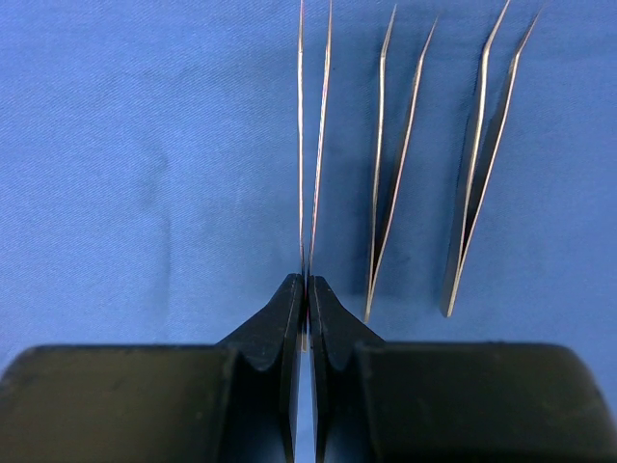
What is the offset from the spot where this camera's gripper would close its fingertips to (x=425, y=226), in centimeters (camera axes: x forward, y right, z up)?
(0.2, 5.0, 2.0)

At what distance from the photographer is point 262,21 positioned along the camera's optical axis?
0.123m

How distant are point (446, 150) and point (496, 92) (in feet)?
0.083

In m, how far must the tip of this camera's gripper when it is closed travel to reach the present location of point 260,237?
0.022

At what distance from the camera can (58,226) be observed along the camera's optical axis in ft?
0.486

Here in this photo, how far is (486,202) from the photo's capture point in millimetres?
148

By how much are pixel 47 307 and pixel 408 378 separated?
17.9 cm

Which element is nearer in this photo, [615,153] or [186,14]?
[186,14]

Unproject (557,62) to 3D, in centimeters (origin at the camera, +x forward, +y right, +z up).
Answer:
(12.9, 8.6, 5.8)

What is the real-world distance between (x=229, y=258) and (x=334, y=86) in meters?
0.078

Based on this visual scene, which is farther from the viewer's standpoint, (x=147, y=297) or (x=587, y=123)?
(x=147, y=297)

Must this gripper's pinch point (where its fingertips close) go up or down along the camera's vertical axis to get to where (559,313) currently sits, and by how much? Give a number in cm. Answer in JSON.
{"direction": "down", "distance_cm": 1.9}

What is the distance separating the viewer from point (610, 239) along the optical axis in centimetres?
15.5

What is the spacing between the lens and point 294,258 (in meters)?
0.156

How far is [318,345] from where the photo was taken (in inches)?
3.30

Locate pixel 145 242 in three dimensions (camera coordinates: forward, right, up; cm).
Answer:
(15.2, -6.5, -0.5)

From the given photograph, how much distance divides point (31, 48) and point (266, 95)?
7.9 cm

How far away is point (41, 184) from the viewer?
0.464 ft

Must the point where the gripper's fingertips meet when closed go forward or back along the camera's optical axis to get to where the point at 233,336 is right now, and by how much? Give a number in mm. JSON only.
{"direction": "back", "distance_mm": 62}

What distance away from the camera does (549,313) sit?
0.554ft

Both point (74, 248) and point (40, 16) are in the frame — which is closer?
point (40, 16)

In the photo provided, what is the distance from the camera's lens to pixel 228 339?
0.282ft

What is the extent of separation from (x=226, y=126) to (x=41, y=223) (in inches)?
3.29

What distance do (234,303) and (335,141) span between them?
0.080 meters

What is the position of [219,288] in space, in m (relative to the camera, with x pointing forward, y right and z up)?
(0.161, -0.037, -0.025)
